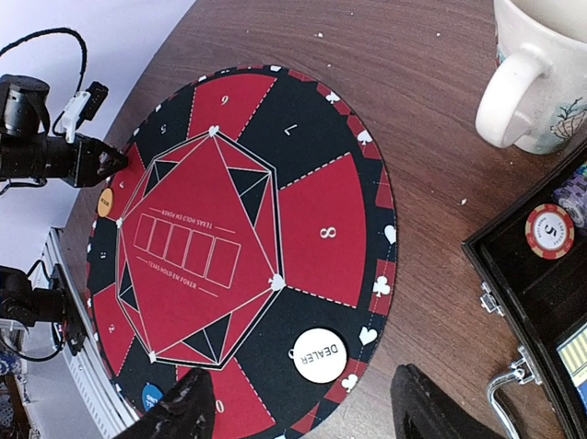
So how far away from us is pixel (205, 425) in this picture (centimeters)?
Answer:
Approximately 8.7 centimeters.
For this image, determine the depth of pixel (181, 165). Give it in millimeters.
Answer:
Approximately 376 millimeters.
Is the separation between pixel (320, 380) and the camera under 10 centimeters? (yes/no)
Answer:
No.
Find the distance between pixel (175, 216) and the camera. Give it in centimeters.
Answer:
Approximately 36.0 centimeters.
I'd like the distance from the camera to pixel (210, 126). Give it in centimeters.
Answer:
Approximately 36.8 centimeters.
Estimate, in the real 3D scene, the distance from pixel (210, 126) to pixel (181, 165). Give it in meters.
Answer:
Approximately 0.061 meters.
